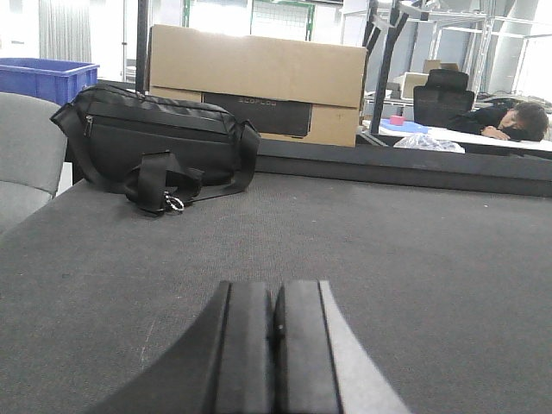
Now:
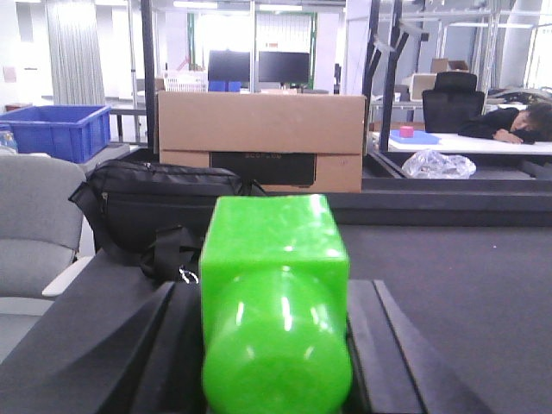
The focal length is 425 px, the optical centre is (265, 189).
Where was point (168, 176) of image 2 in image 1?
[158, 105]
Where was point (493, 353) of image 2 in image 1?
[487, 282]
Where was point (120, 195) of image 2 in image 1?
[106, 120]
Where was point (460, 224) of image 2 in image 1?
[451, 187]
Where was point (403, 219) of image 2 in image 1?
[394, 178]
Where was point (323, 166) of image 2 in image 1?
[318, 118]
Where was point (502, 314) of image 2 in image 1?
[495, 254]
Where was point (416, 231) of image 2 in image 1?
[407, 189]
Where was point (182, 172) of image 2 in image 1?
[173, 103]
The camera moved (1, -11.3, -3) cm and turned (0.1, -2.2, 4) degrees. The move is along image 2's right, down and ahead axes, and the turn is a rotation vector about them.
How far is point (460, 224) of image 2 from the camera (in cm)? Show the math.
In image 1: (451, 187)
Lens distortion: small
Corrected for the turn = (451, 187) rotated by (-0.1, 2.2, -4) degrees = (470, 174)
Disparity in y = 174 − 224 = -50 px
Pixels from centre = 174 − 189 = -15 px
Depth = (focal length × move down − pixels from centre × move ahead) ÷ disparity = (425 × (-11.3) − (-15) × (-3)) ÷ (-50) = (-4802.5 − 45) ÷ (-50) = -4847.5 ÷ (-50) = 97.0 cm
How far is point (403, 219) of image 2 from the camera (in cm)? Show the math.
In image 1: (394, 178)
Lens distortion: small
Corrected for the turn = (394, 178) rotated by (-0.1, 2.2, -4) degrees = (411, 169)
Disparity in y = 169 − 219 = -50 px
Pixels from centre = 169 − 189 = -20 px
Depth = (focal length × move down − pixels from centre × move ahead) ÷ disparity = (425 × (-11.3) − (-20) × (-3)) ÷ (-50) = (-4802.5 − 60) ÷ (-50) = -4862.5 ÷ (-50) = 97.2 cm
